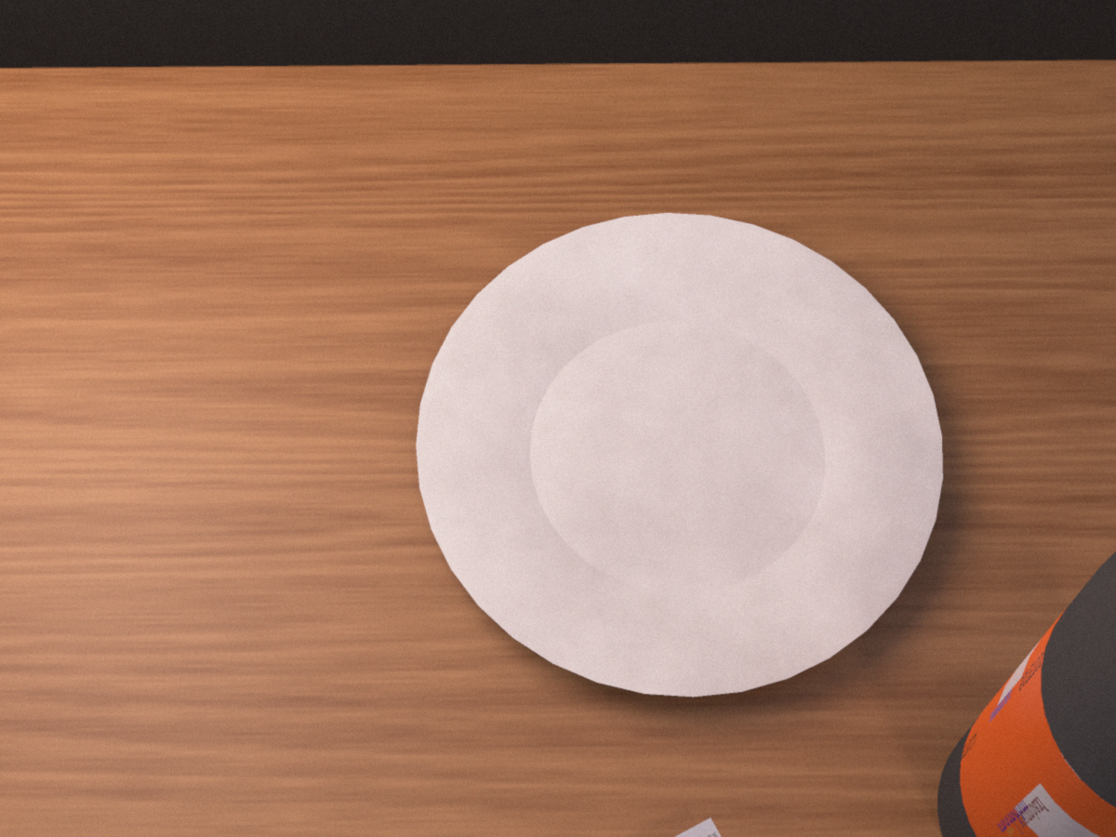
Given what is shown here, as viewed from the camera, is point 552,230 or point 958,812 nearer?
point 958,812

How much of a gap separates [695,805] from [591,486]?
0.411 ft

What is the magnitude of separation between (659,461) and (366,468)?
112 mm

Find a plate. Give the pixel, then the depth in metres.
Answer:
[679,455], 0.702 metres

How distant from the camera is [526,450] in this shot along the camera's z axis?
70.1cm

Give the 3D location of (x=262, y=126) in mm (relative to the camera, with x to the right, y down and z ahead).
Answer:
(-123, -122, 766)

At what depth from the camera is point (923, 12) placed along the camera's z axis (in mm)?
883

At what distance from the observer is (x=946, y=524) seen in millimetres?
695

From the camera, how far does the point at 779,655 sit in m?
0.659

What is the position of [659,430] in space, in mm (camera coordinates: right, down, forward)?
(39, 4, 706)

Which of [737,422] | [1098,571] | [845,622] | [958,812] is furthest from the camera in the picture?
[737,422]

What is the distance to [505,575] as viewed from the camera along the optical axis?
26.46 inches

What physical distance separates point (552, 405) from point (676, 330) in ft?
0.192

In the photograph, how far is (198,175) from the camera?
75.6 centimetres

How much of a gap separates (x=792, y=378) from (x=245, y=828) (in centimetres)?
26.6

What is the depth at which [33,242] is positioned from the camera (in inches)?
29.25

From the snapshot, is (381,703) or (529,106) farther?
(529,106)

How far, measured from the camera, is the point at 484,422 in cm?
69.9
